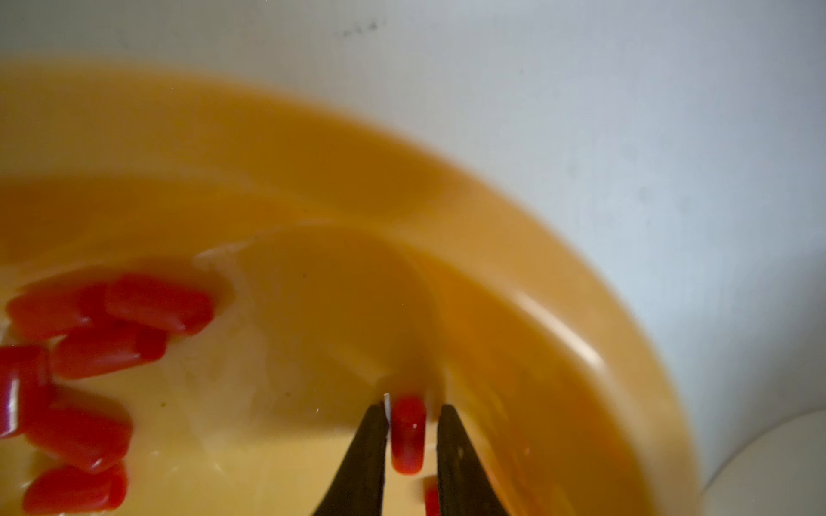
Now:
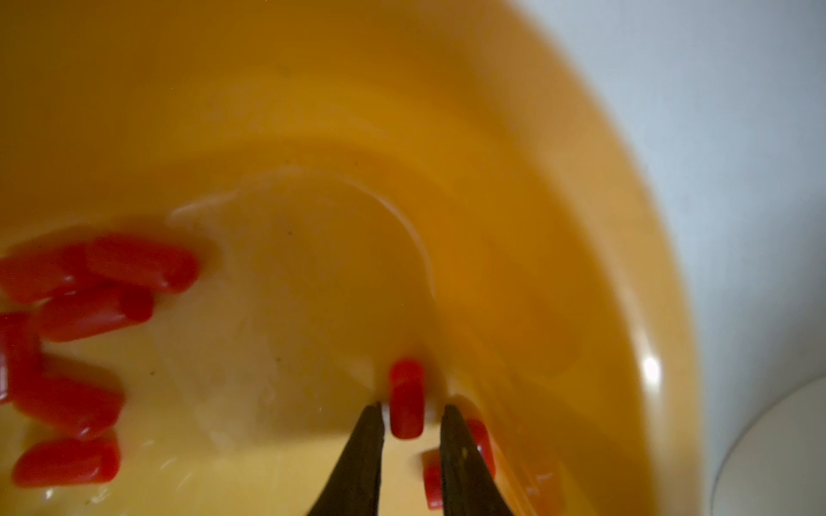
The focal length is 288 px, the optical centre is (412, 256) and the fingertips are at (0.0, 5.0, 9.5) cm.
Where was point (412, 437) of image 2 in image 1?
[412, 470]
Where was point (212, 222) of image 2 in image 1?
[230, 265]
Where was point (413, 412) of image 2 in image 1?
[417, 447]
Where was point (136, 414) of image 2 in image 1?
[144, 442]
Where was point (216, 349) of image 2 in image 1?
[226, 383]
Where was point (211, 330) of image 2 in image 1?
[223, 365]
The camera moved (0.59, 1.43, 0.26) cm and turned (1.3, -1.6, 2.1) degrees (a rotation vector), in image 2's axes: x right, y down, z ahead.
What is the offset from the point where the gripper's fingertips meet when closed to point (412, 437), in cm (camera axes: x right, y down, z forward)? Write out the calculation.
Match in image 1: (412, 470)
Lens distortion: small
Corrected for the turn = (412, 470) rotated by (-1.3, 1.6, -2.1) degrees = (428, 480)
Shift in y = 480 − 437 = 43 px
Pixels from centre = 480 − 256 = 224 px
Depth = (focal length × move down − pixels from centre × move ahead) ÷ shift = (288 × 1.43 − 224 × 0.26) ÷ 43 = (411.84 − 58.24) ÷ 43 = 353.6 ÷ 43 = 8.2 cm
Right of the camera ≈ 0.0 cm
Down from the camera ≈ 4.8 cm
From the fingertips = (right, down, depth) − fingertips = (0.0, 4.8, 8.2) − (0.0, 5.0, 9.5) = (0.0, -0.2, -1.3) cm
If I closed now, would that point be between the fingertips? yes
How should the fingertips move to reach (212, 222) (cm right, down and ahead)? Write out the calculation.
Match in image 1: (230, 265)
Lens distortion: small
Corrected for the turn = (230, 265) rotated by (-1.3, 1.6, -2.1) degrees = (241, 278)
Shift in y = 278 − 222 = 56 px
Pixels from centre = 278 − 256 = 22 px
Depth = (focal length × move down − pixels from centre × move ahead) ÷ shift = (288 × 1.43 − 22 × 0.26) ÷ 56 = (411.84 − 5.72) ÷ 56 = 406.12 ÷ 56 = 7.3 cm
Right of the camera = (x − centre x) × depth ÷ focal length = (212 − 412) × 7.3 ÷ 288 = -5.1 cm
Down from the camera = (y − centre y) × depth ÷ focal length = (222 − 256) × 7.3 ÷ 288 = -0.9 cm
From the fingertips = (right, down, depth) − fingertips = (-5.1, -0.9, 7.3) − (0.0, 5.0, 9.5) = (-5.1, -5.9, -2.2) cm
If I closed now, would that point be between the fingertips? no
